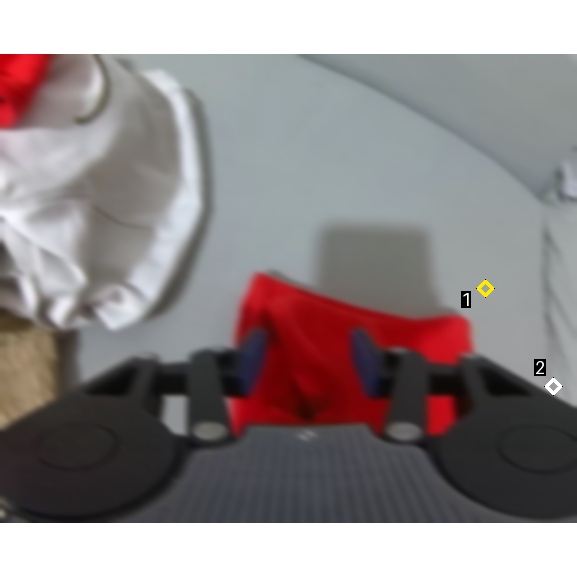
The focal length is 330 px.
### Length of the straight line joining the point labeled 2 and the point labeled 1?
189 millimeters

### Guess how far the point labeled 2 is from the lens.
313 millimeters

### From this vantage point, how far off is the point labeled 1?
305 millimeters

